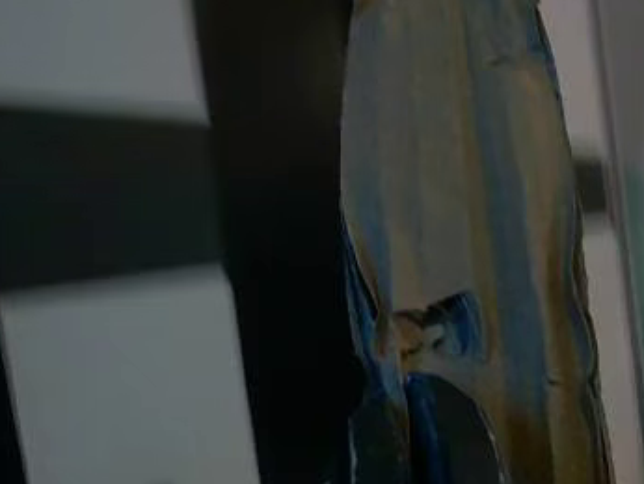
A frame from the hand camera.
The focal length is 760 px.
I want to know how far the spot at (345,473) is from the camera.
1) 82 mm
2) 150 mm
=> 1
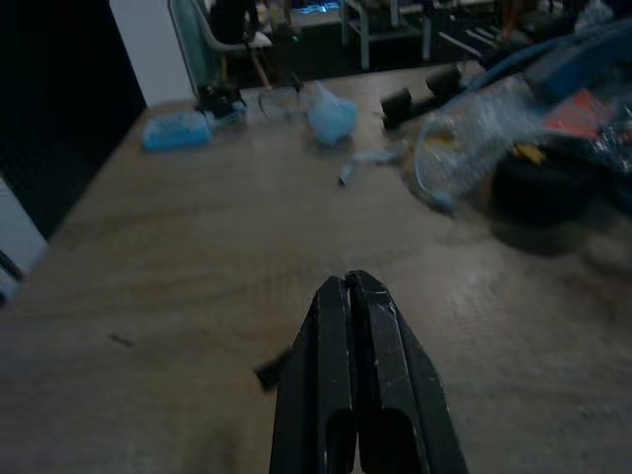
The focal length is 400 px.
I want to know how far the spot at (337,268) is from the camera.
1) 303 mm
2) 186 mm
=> 1
